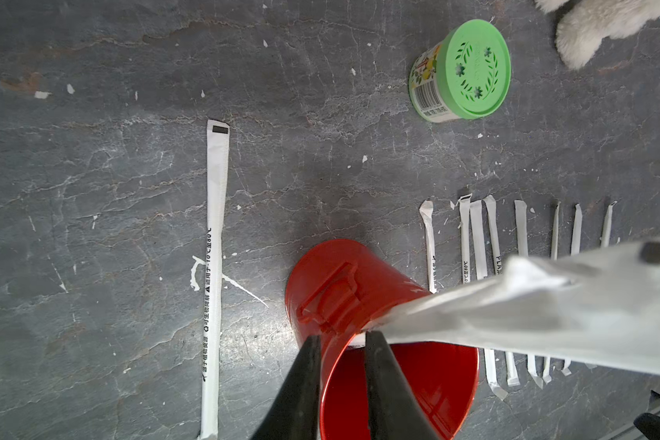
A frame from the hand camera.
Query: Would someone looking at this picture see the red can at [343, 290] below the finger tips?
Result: No.
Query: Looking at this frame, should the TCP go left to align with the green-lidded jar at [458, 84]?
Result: No
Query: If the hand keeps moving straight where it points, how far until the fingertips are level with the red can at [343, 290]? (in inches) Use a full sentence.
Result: Projected onto the approach axis, the distance from the fingertips to the red can at [343, 290] comes to 1.9 inches.
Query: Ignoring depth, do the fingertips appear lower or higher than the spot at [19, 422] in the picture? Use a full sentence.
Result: In the picture, the fingertips appear higher than the spot at [19, 422].
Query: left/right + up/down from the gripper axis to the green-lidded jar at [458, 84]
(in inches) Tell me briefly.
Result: Move the gripper 3.5 inches right and 2.8 inches up.
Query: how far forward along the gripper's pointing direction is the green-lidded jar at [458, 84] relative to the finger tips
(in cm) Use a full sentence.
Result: The axial distance from the jaws to the green-lidded jar at [458, 84] is 15.7 centimetres.
